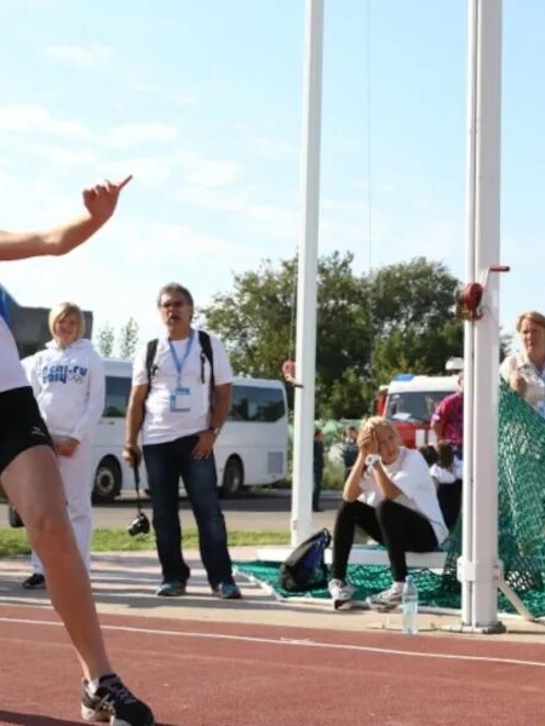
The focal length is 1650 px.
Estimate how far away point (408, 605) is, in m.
9.281
